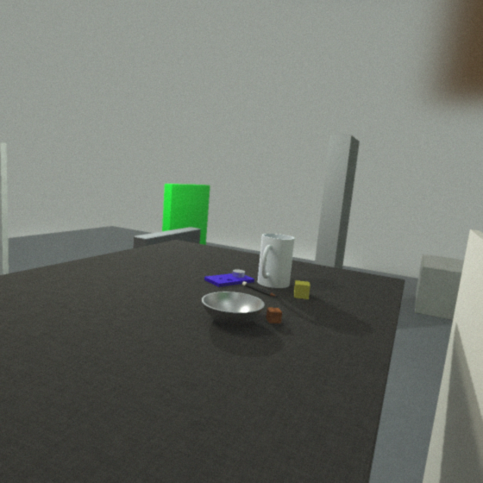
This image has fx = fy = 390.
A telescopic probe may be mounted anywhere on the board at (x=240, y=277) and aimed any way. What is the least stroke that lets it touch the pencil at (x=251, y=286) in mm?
~10 mm
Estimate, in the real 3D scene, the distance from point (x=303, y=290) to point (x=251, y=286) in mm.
~117 mm
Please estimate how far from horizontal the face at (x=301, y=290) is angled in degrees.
~90 degrees
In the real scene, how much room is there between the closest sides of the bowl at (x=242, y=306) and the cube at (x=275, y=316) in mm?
~14 mm
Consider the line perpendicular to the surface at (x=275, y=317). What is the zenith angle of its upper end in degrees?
~90 degrees
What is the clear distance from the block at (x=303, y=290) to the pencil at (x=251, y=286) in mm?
~42 mm
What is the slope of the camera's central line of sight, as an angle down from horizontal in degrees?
~10 degrees
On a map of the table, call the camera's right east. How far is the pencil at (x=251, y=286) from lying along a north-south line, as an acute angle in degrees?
~42 degrees
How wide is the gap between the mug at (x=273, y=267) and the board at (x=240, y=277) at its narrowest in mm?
~8 mm
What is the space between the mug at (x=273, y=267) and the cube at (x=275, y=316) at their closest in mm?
~175 mm
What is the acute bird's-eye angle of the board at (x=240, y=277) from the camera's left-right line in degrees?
~38 degrees
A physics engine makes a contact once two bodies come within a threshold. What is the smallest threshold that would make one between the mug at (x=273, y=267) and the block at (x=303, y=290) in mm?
~44 mm
